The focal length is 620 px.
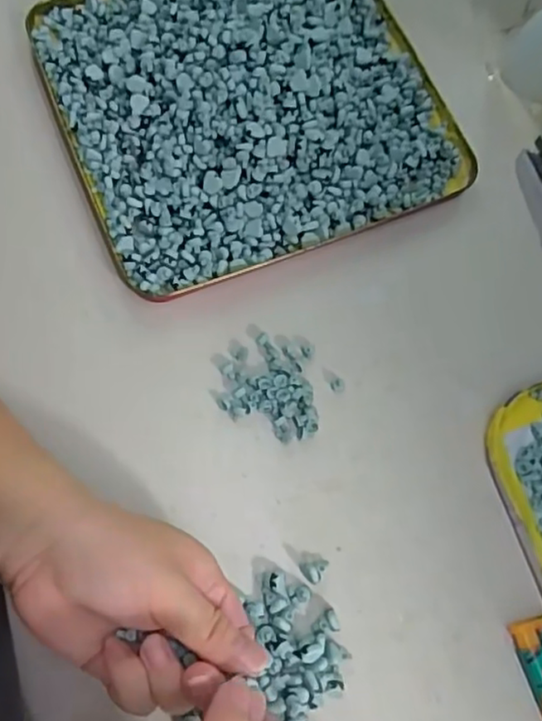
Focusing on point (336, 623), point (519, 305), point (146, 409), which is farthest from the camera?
point (519, 305)

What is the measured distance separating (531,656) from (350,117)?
329 mm

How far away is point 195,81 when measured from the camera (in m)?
0.395

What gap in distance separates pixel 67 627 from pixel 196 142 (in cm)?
28.6

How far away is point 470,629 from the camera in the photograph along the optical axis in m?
0.340

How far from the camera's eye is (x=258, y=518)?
348 millimetres

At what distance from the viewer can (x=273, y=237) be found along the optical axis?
0.390 m

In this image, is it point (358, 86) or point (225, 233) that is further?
point (358, 86)

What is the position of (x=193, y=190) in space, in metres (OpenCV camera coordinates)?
(-0.049, -0.104, 0.386)

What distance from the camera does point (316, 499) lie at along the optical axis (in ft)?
1.163

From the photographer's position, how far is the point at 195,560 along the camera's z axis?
0.284m

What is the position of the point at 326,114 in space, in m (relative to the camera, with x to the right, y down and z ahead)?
(0.033, -0.153, 0.400)

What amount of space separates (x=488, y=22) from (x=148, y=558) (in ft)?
1.514

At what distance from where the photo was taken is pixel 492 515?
35.5 centimetres

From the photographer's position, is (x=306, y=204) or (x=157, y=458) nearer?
(x=157, y=458)

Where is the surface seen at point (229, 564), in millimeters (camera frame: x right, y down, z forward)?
(-24, 113, 339)

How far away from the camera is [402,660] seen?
33.5 cm

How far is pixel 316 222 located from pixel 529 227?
141 mm

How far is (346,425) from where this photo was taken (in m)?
0.368

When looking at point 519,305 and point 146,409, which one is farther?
point 519,305

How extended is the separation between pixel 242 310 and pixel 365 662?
0.688ft

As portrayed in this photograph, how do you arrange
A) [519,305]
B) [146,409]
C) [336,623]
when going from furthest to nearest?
[519,305] > [146,409] > [336,623]

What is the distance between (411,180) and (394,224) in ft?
0.102
